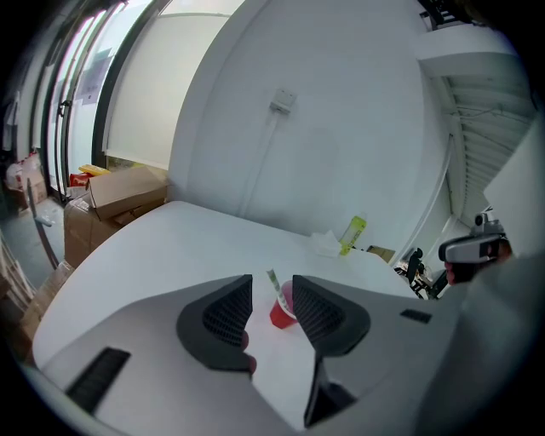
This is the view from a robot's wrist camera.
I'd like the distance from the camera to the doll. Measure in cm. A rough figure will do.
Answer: I can't see the doll here.
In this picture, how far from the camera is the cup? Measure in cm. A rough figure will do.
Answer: Measured from the camera, the cup is 17 cm away.
